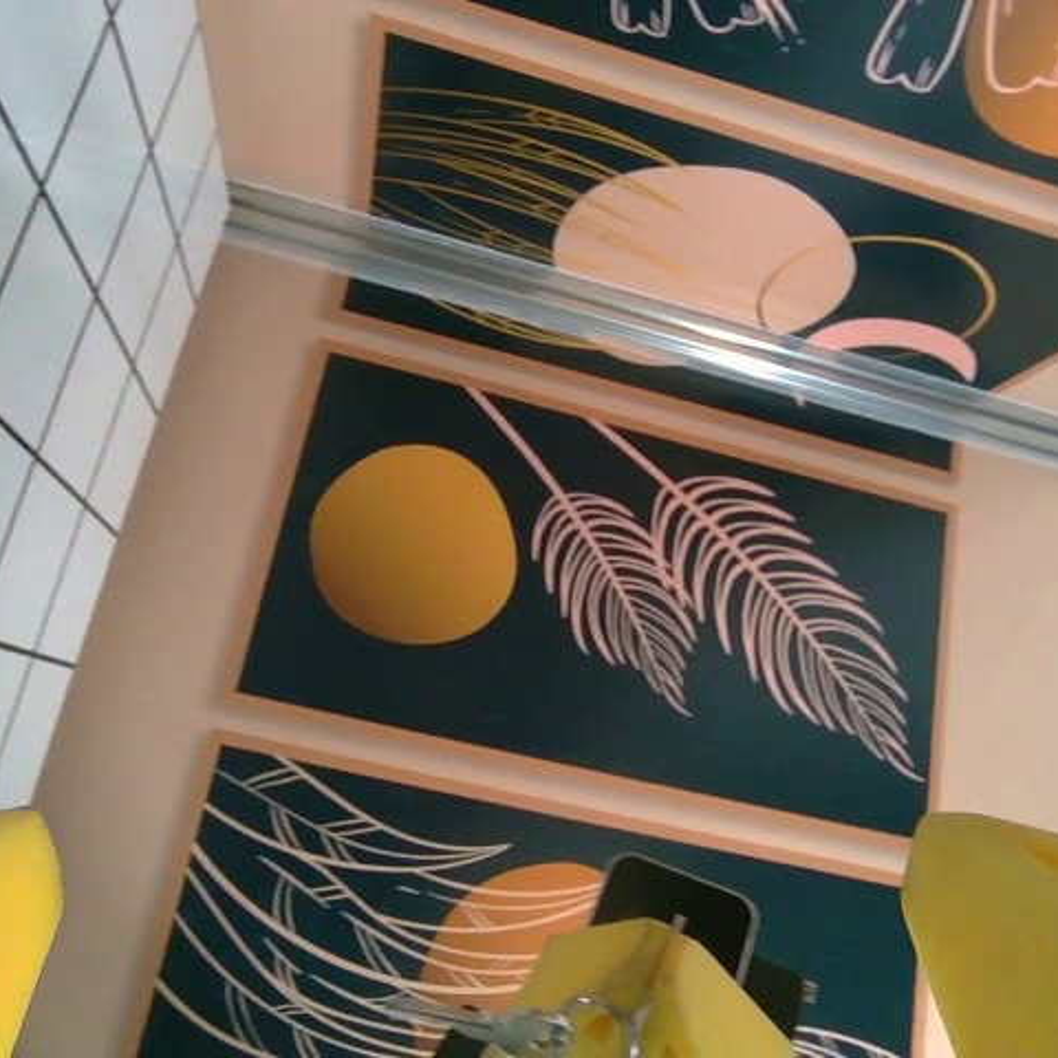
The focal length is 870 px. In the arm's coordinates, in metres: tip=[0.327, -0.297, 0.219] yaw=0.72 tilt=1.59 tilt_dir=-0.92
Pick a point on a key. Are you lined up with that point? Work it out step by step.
Key: at (527, 1026)
Where the gripper would land if it went straight down: left of the picture
Error right in the picture ≈ -0.064 m (measured in the arm's xy plane; from this camera angle, the point appears right of the landing spot)
Error up in the picture ≈ -0.020 m
Picture right, in the arm's axes = (cos(yaw), sin(yaw)) = (cos(0.72), sin(0.72)) = (0.752, 0.659)
Picture up, in the arm's axes = (-sin(yaw), cos(yaw)) = (-0.659, 0.752)
Move = error right * picture right + error up * picture up = -0.064 * (0.752, 0.659) + (-0.020) * (-0.659, 0.752) = (-0.035, -0.057) m
New position = tip + move = (0.327, -0.297) + (-0.035, -0.057) = (0.292, -0.354) m
Distance to move = sqrt((-0.035)^2 + (-0.057)^2) = 0.067 m
Lined up (within 0.02 m)? 0.067 >= 0.02, so no
